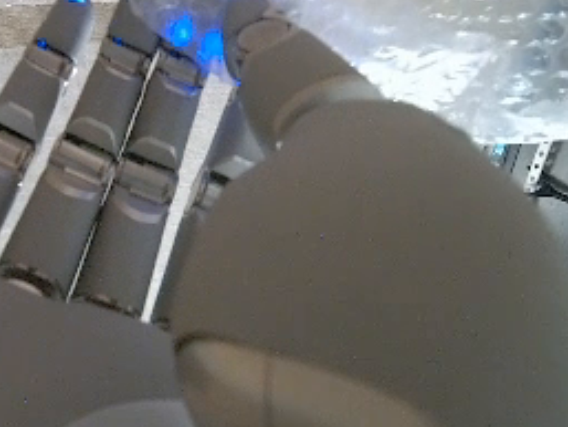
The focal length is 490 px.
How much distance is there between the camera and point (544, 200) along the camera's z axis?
6.888 feet

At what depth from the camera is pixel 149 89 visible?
12.3cm

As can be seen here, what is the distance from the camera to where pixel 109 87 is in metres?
0.117

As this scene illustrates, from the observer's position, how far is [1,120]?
9.7 centimetres

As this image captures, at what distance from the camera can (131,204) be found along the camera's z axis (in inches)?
4.34

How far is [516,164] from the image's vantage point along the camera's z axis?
2152 millimetres

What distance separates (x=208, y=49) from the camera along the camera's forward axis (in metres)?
0.127

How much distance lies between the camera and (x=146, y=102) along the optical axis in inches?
4.78
